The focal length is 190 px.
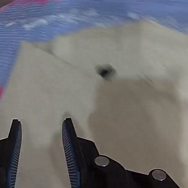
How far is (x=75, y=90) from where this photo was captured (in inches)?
10.04

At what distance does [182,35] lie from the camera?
259 millimetres

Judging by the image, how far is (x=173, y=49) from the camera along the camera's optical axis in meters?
0.25

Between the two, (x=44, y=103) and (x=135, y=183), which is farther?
(x=44, y=103)

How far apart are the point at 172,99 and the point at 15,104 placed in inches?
8.55

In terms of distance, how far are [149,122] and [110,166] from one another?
0.14 m

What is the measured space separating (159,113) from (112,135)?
0.06 metres

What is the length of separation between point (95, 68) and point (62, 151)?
0.12m

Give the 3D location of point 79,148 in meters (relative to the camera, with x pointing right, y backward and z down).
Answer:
(-0.007, -0.098, 0.028)

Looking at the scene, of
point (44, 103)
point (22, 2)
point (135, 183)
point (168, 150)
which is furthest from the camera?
point (22, 2)

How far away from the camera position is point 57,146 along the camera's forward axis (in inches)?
8.84

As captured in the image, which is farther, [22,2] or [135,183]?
[22,2]

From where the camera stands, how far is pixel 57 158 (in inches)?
8.54

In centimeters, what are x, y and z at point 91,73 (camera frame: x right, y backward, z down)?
(-0.4, -26.1, -2.7)

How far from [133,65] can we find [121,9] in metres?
0.12

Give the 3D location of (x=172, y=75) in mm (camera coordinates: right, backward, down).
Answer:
(104, -237, -21)

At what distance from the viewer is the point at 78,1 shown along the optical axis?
352mm

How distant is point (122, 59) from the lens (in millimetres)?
262

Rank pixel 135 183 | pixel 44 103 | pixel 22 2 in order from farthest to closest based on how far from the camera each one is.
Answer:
pixel 22 2 → pixel 44 103 → pixel 135 183

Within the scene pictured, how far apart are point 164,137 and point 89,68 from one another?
13.5 centimetres

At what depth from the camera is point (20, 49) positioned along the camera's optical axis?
1.063 ft

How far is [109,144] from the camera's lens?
21.4cm

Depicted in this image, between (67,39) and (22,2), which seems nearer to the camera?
(67,39)
